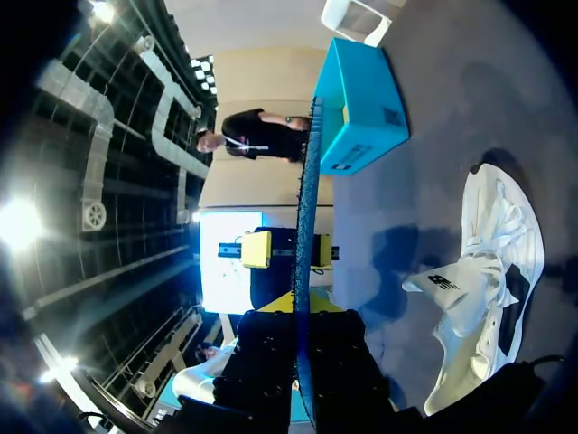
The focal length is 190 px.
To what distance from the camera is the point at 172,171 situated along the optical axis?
14.295 feet

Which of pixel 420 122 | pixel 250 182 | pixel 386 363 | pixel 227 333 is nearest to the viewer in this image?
pixel 420 122

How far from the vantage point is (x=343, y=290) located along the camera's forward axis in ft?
2.487

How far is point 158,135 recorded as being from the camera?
3446mm

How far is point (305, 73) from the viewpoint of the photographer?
1.728 m

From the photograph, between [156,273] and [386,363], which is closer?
[386,363]

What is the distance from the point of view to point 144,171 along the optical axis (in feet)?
10.784

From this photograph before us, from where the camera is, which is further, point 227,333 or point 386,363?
point 227,333

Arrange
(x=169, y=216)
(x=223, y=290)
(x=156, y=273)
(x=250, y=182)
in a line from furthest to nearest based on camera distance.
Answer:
(x=169, y=216), (x=156, y=273), (x=250, y=182), (x=223, y=290)

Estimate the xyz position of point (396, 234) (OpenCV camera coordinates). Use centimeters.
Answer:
(21.7, 2.8, 39.6)

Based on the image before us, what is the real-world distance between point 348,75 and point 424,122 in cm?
18.2

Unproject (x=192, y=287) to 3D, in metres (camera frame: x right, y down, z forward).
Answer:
(-3.577, 2.147, 5.248)

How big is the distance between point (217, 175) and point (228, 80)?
1206mm

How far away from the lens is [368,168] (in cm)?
52.9

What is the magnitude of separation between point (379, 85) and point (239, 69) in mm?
2125

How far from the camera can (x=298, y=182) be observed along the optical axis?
207.1cm

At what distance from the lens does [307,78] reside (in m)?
1.793

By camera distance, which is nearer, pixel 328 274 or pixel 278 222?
pixel 278 222

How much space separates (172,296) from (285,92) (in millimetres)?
5656

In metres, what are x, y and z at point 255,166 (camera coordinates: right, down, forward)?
(-0.550, -0.655, 2.129)

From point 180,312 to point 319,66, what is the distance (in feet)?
21.634

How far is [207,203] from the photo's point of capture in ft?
5.948

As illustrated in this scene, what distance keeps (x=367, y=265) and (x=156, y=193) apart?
5.209 m
